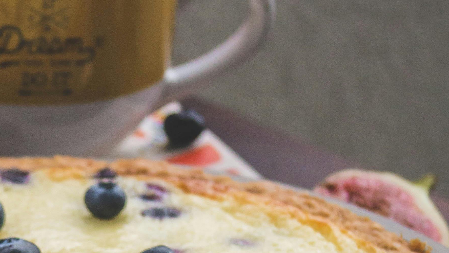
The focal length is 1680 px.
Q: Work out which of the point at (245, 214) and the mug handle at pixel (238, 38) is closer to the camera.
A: The point at (245, 214) is closer to the camera.
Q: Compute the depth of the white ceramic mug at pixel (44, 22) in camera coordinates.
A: It's roughly 60.1 cm from the lens.
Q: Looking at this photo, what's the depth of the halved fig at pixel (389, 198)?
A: Looks like 61.6 cm.
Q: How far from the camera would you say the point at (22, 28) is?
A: Approximately 60.1 cm.
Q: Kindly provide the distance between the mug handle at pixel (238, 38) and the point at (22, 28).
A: They're about 9.9 cm apart.
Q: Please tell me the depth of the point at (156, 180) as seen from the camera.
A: That's 58.9 cm.
